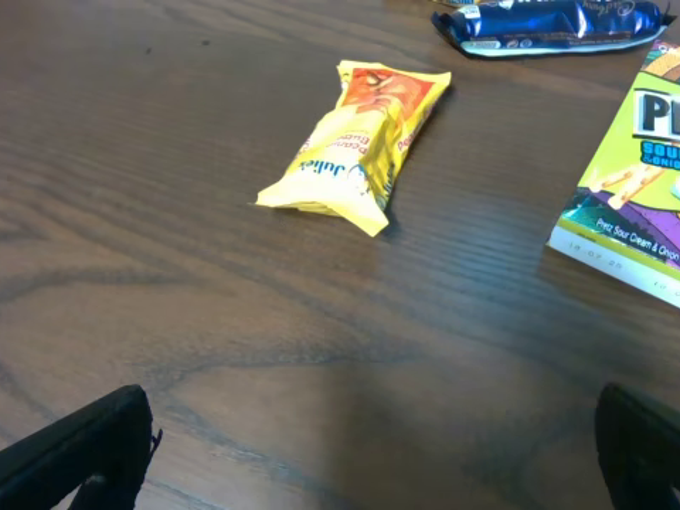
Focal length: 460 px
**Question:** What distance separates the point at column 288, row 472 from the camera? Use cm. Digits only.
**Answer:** 17.2

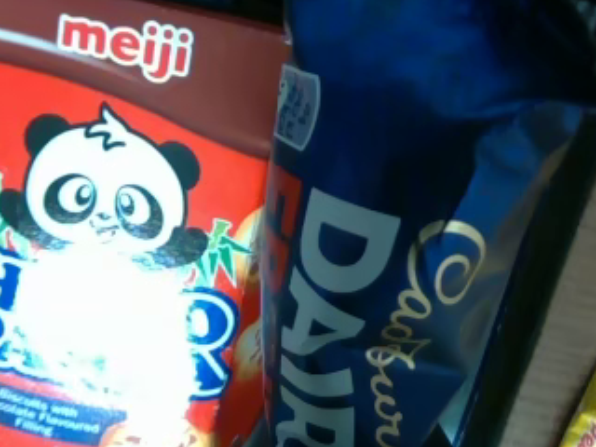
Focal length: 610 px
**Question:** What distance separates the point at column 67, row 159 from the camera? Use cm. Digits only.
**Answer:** 11.0

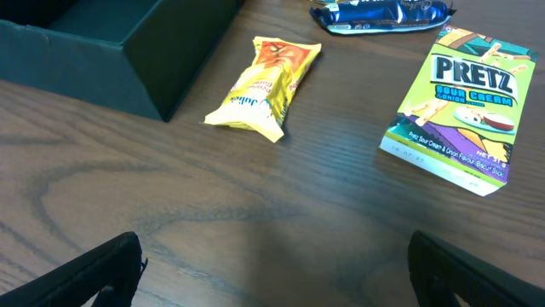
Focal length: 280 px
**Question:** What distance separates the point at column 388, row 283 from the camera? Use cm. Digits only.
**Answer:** 16.8

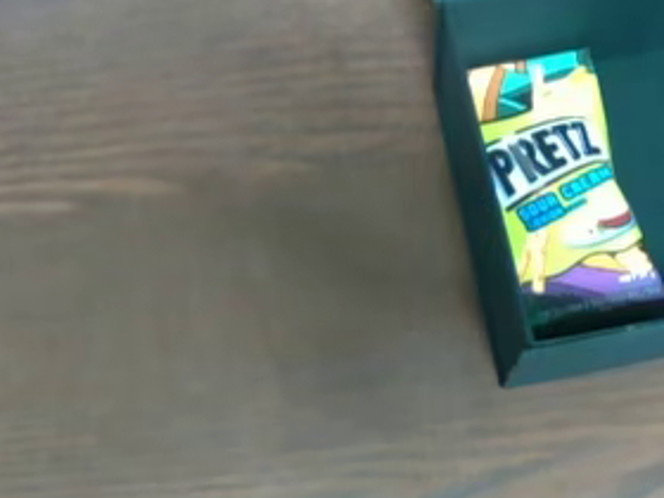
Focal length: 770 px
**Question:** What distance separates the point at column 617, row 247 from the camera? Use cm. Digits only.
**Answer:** 36.8

